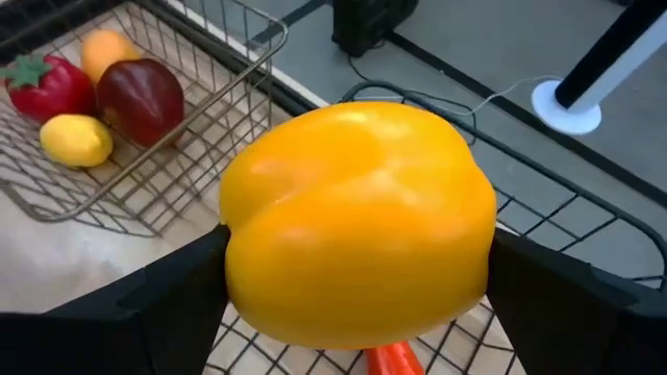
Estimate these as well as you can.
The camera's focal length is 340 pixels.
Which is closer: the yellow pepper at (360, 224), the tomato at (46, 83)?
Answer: yellow pepper
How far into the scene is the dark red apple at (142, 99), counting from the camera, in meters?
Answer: 0.314
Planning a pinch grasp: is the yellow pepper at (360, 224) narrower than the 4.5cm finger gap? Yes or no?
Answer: No
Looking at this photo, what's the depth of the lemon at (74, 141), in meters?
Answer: 0.314
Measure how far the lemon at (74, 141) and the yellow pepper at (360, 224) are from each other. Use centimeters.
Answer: 34.3
